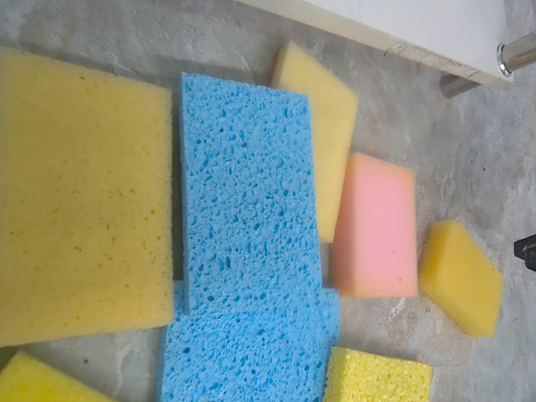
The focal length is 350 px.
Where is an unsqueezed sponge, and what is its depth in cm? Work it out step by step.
Pixel: (459, 277)
Edges: (427, 238), (496, 325)
Apparent span = √((496 - 427)² + (325 - 238)²) = 111 px
Physical span ≈ 12.0 cm
Distance from the camera = focal length × physical span / apparent span = 350 × 12.0 / 111 = 37.8 cm
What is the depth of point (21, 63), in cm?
15.1
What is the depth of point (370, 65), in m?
0.33
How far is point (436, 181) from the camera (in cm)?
38.0
